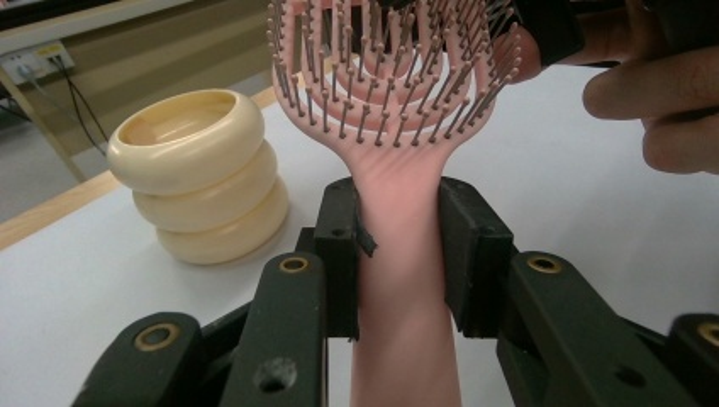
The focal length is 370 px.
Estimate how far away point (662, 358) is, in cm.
6.1
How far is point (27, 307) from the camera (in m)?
0.268
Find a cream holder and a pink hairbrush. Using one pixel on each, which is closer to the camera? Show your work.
Cream holder: at (190, 153), depth ≈ 21.5 cm
Pink hairbrush: at (395, 104), depth ≈ 9.3 cm
Comparison: 9.3 < 21.5
Closer: pink hairbrush
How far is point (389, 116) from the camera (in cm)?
9.1
